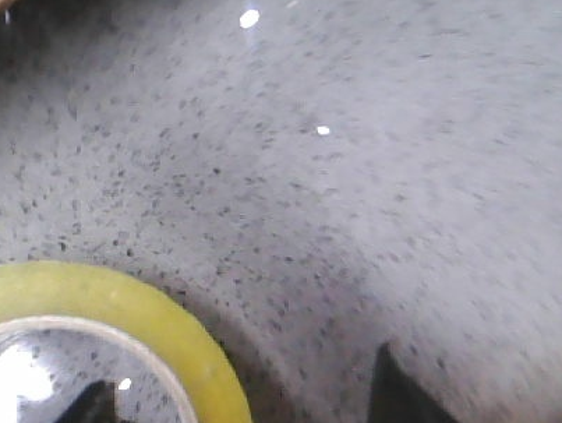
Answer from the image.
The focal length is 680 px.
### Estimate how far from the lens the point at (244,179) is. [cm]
23.9

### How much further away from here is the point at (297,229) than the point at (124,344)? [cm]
6.3

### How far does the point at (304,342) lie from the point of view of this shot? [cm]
23.7

